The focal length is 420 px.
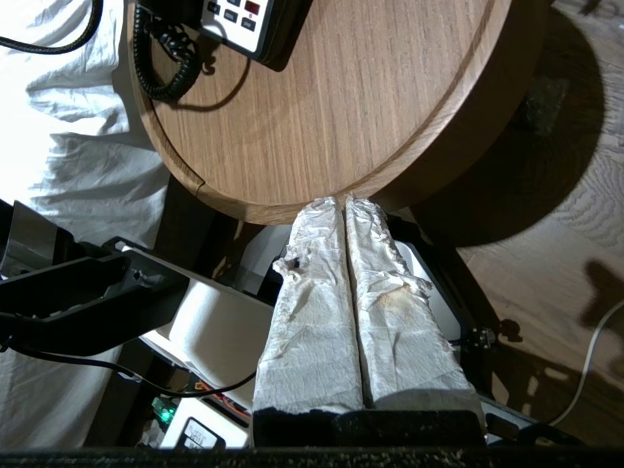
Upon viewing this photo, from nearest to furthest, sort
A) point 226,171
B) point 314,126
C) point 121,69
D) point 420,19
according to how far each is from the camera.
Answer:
1. point 420,19
2. point 314,126
3. point 226,171
4. point 121,69

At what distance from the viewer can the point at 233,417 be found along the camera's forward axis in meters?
0.550

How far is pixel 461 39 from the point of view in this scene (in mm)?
279

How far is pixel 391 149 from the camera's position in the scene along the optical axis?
31.1cm

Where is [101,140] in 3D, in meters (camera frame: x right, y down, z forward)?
(-0.367, -0.163, 0.723)

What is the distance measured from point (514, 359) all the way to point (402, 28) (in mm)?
761

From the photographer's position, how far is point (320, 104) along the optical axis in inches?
13.44

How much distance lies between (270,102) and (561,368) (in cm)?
76.4

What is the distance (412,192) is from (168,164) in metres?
0.260

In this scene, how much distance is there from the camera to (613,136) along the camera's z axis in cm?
71.1

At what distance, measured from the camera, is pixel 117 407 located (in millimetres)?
1236

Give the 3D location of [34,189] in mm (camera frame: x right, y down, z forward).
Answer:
(-466, -75, 693)

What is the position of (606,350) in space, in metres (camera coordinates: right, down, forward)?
(0.529, 0.210, 0.753)

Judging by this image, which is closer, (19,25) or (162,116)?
(162,116)

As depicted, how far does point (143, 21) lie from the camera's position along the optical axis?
446mm

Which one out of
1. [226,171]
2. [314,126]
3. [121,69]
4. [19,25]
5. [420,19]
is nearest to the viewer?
[420,19]

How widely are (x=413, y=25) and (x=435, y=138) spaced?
3.21 inches

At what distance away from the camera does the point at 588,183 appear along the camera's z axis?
0.739 m

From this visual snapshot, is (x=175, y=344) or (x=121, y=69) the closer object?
(x=175, y=344)

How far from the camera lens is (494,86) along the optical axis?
11.64 inches

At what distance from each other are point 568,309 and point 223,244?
809 millimetres

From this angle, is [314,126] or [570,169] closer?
[314,126]

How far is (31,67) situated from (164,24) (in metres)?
0.313
